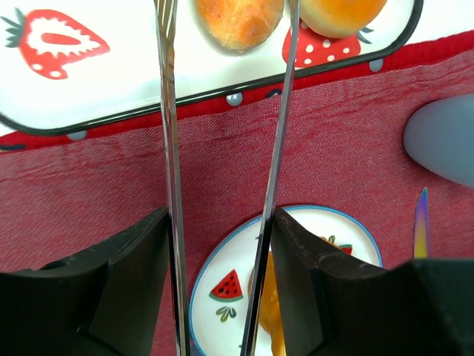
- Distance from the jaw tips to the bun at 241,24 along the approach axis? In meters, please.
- Roughly 0.128 m.
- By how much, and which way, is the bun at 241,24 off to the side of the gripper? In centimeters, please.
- 1.1 cm right.
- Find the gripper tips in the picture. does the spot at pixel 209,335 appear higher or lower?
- Lower.
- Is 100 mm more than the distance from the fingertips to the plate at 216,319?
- nope
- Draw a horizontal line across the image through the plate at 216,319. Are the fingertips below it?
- Nope.
